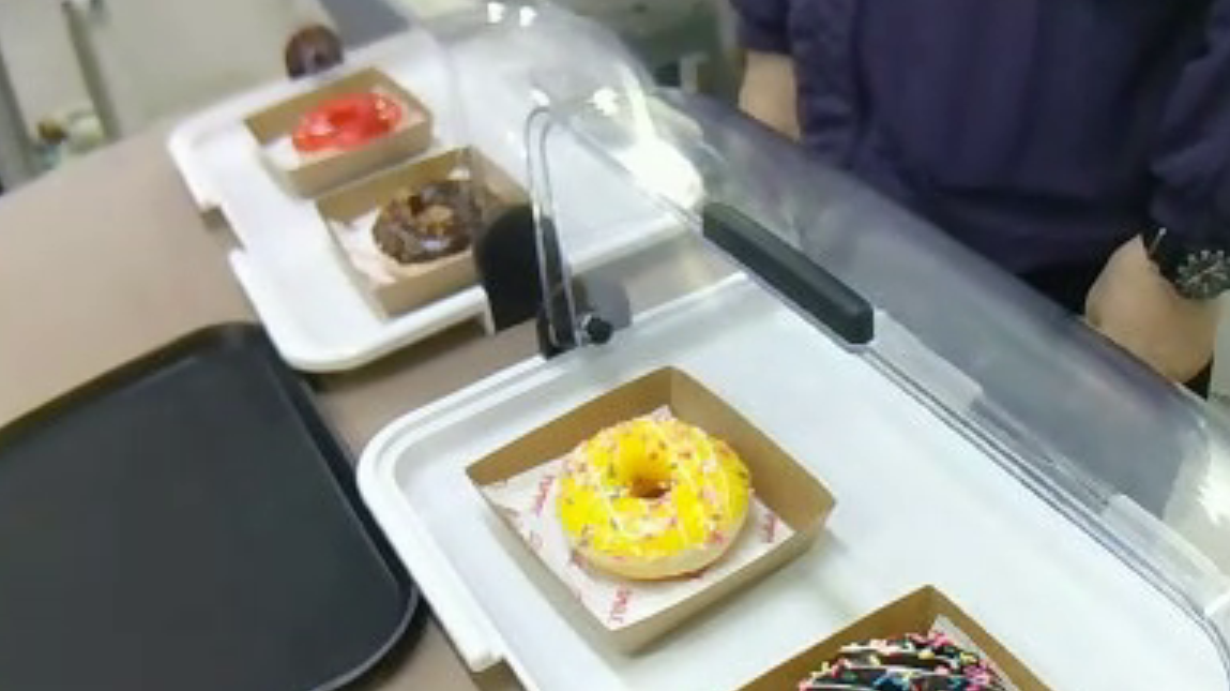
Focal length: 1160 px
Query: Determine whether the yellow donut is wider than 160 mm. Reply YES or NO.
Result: NO
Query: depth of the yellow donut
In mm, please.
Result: 567
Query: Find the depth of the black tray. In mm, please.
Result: 572
